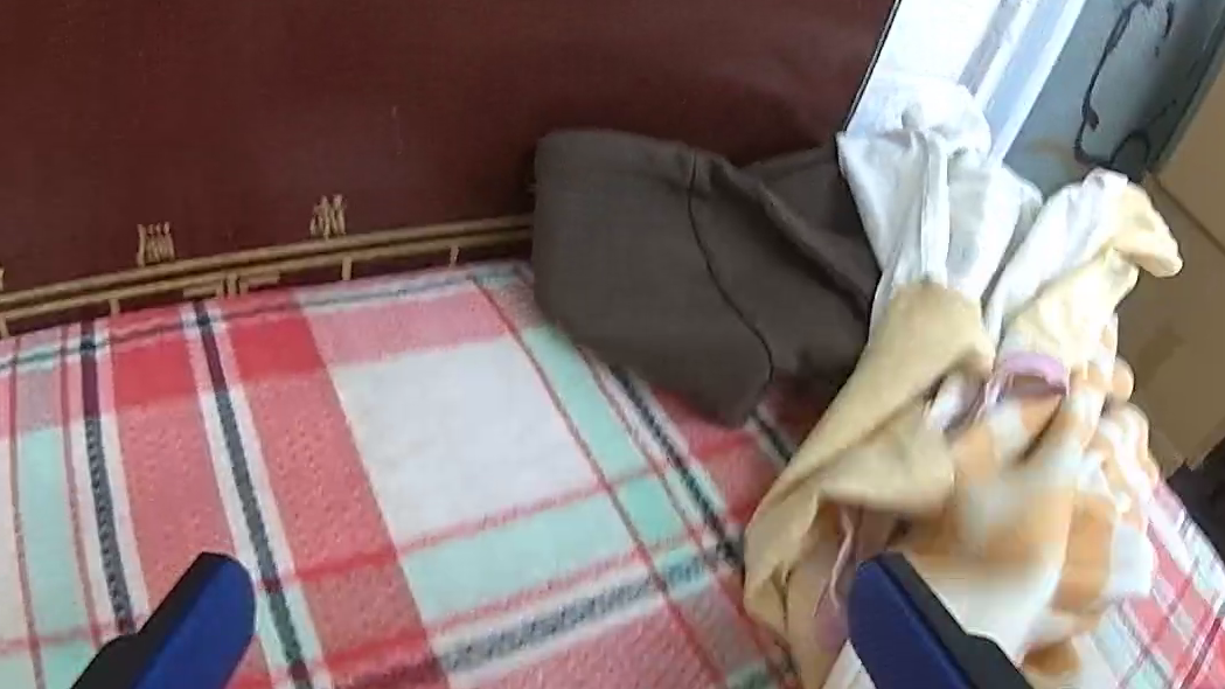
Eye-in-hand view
- the brown garment width (real): 15.6 cm
- camera-to-headboard distance: 21.5 cm
